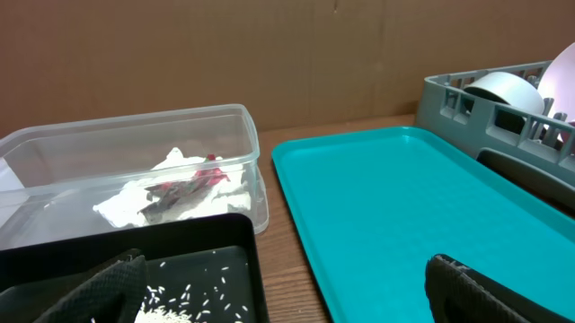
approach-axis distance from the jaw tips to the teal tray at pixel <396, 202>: 10 inches.
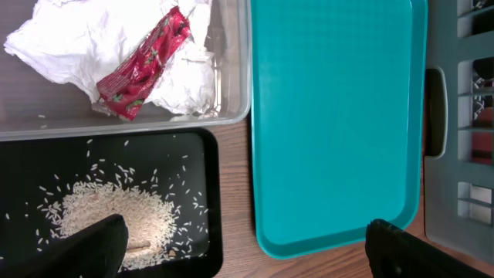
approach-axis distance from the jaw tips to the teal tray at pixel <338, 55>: 13 inches.
